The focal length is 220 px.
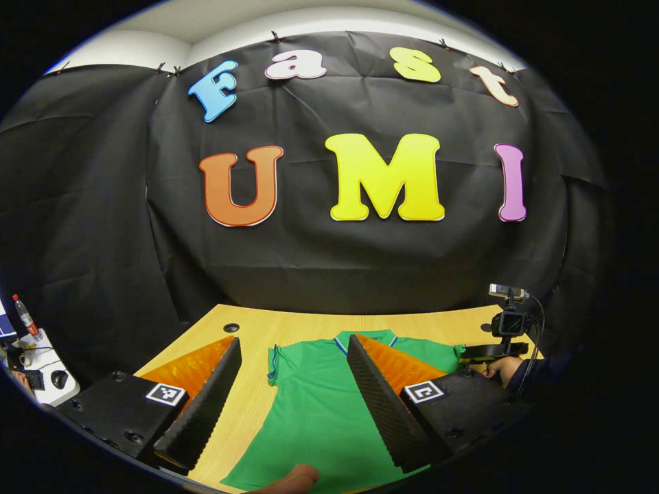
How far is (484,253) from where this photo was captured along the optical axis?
0.607 metres

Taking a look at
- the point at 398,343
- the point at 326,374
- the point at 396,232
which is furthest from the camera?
the point at 396,232

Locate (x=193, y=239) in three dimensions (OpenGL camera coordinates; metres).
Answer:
(-0.500, 0.036, -0.699)

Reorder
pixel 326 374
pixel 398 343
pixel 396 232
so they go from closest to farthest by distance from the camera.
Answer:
pixel 326 374
pixel 398 343
pixel 396 232

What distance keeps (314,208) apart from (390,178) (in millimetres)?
251

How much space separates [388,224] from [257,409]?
0.627 metres

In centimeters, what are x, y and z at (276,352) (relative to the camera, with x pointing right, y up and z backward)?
(-12.7, -31.0, -49.5)

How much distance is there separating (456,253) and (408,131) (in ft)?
1.501

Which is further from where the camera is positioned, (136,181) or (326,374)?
(136,181)

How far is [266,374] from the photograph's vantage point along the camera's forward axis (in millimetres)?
412

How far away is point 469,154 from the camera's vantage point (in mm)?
555

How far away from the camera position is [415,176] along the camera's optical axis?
0.596 meters

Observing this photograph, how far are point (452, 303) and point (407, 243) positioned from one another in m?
0.309

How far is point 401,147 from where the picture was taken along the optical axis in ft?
1.925

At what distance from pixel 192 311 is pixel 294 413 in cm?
70.6

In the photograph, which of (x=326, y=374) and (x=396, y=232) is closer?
(x=326, y=374)

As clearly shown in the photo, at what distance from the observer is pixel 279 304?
72.6cm

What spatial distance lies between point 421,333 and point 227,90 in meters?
1.213

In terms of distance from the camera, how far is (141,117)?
1.662 ft

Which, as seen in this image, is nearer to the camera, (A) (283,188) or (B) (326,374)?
(B) (326,374)

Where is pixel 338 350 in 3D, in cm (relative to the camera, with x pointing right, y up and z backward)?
(3.3, -30.8, -51.8)

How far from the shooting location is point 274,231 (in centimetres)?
67.7

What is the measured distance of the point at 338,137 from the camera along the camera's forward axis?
605 mm
